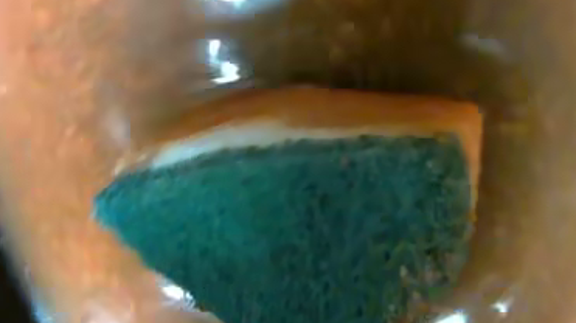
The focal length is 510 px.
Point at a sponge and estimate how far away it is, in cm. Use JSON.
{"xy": [315, 247], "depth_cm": 6.5}
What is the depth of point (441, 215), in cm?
6.5
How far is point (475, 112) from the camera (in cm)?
8.2
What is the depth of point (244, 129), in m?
0.070
